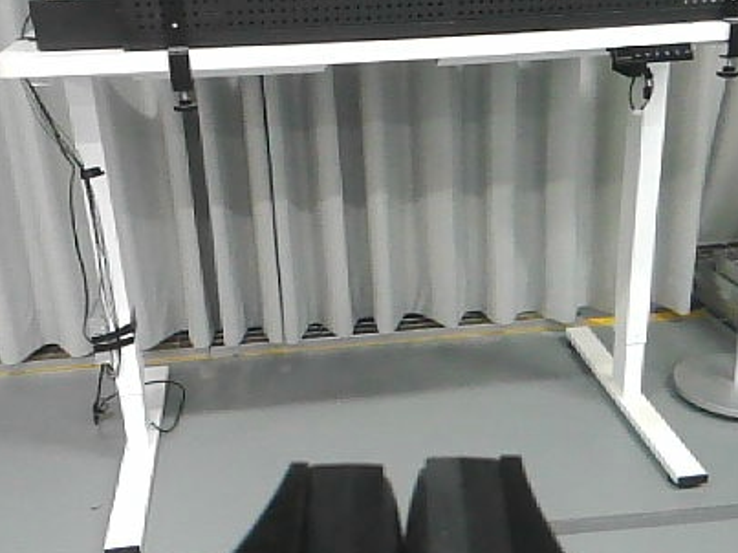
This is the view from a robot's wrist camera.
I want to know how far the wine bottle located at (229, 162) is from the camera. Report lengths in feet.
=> Not visible
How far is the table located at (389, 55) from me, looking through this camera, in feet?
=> 4.4 ft
